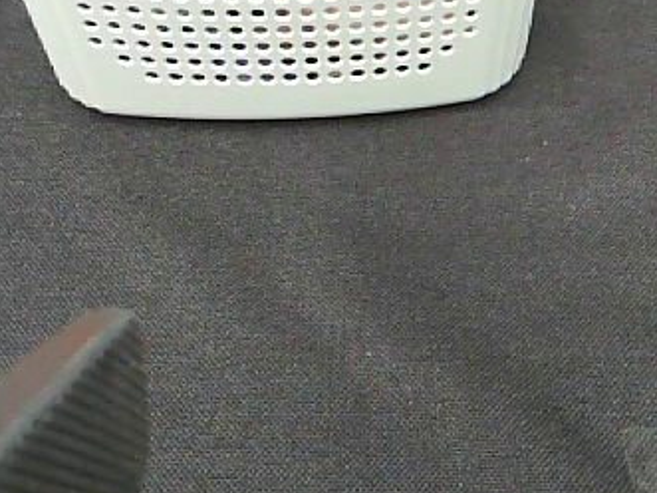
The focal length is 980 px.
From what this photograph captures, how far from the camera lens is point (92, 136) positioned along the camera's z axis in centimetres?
47.7

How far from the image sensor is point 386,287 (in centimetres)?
42.0

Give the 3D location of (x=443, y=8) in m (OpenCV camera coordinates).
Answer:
(0.049, -0.102, 0.411)

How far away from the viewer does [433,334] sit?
1.333 ft

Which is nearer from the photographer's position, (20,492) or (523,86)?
(20,492)

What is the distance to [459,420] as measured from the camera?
38.5 cm

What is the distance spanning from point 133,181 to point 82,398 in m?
0.364

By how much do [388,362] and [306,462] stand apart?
0.163ft

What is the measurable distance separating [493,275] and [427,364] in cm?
5.0

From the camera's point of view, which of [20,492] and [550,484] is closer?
[20,492]

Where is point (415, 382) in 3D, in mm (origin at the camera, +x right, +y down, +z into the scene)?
(35, 53, 395)

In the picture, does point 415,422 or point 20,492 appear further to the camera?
point 415,422

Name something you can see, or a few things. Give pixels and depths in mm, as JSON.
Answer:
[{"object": "basket", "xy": [276, 4], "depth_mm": 402}]

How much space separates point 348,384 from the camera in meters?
0.397

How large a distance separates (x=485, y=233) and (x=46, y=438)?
349 mm

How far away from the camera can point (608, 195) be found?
44.0 cm

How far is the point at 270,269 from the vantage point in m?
0.429

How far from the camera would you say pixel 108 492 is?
114mm
